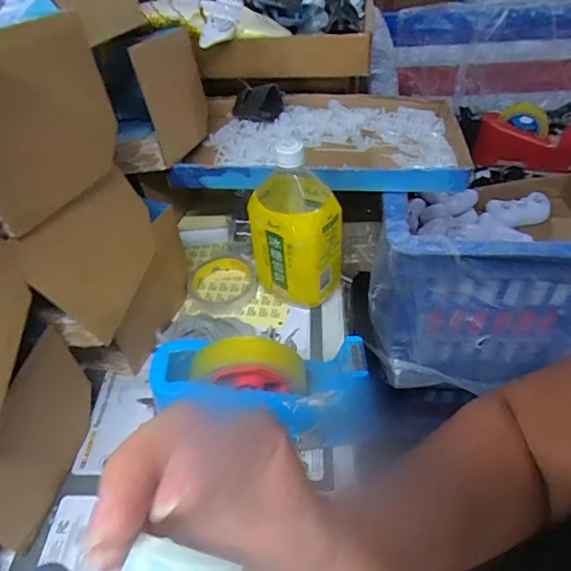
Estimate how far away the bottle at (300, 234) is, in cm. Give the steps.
Edge pixels: (295, 139), (294, 304)
Physical size ≈ 19.0 cm
Size in the image = √((295 - 294)² + (304 - 139)²) = 165 px
Focal length ≈ 460 px
Distance = focal length · physical size / size in the image = 460 · 19.0 / 165 = 53.0 cm
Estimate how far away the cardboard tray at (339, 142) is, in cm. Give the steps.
Edge pixels: (169, 171), (472, 169)
Physical size ≈ 40.6 cm
Size in the image = √((472 - 169)² + (171 - 169)²) = 303 px
Distance = focal length · physical size / size in the image = 460 · 40.6 / 303 = 61.6 cm
